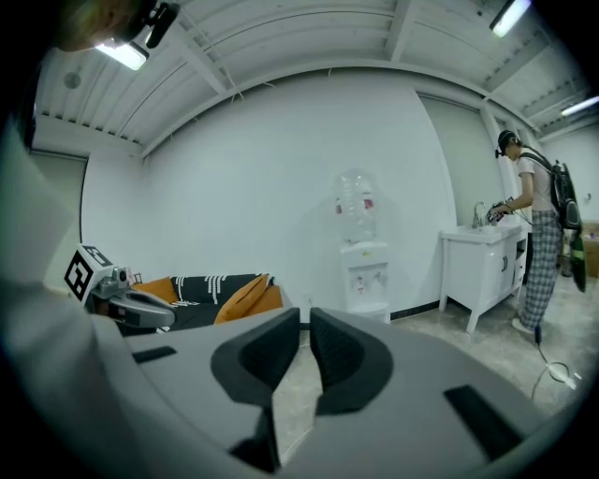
**How much further from the camera does the point at [196, 133] appear to be than the point at [325, 286]? Give it in inches. Reply in plain English.**
About 8.0 inches.

**In terms of depth, which comes first from the camera: the point at [401, 310] or the point at [209, 165]? Reply in plain English.**
That would be the point at [401, 310].

**The point at [426, 250] is how far from the camera? Give it in inches. Reply in plain English.**
40.8 inches, roughly.

**Find the depth of the point at [340, 283]. Give it in inches. Reply in plain English.**
Looks like 46.7 inches.

**What is the distance between the camera and the point at [432, 248]? Give it in inches. Reply in plain English.**
About 40.2 inches.

**Find the distance between the point at [401, 310] and the point at [426, 250]. Give it in inches. Reply in plain English.**
About 24.1 inches, straight-line.

**distance from the point at [340, 283] to the point at [196, 133]? Give it in inches. Reply in plain English.**
Straight line: 101.8 inches.

